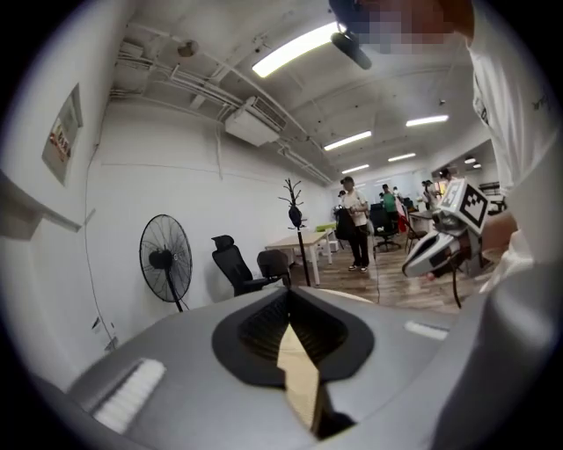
[request] what is distance of the point at <186, 206> to the camera
A) 2.56 metres B) 1.46 metres
[reply] B)
[request] Given 1.5 metres, is the point at <347, 106> nearer the camera than that?
A) Yes B) No
[reply] B)
[request] I'm trying to figure out if the point at <298, 158> or the point at <240, 250> is closer to the camera. Which?
A) the point at <240, 250> B) the point at <298, 158>
[reply] A)
[request] Please compare the point at <186, 285> and the point at <338, 112> and say which is nearer to the camera.
A) the point at <186, 285> B) the point at <338, 112>
[reply] A)
[request] How far into the scene is the point at <304, 171>, counting from the camera?
A) 3.52 metres B) 2.46 metres C) 5.05 metres D) 7.23 metres
[reply] C)
[request] Estimate the real-world distance between the point at <186, 206> and the point at <338, 112>.
A) 21.44 metres B) 6.86 metres C) 12.13 metres D) 3.88 metres
[reply] D)
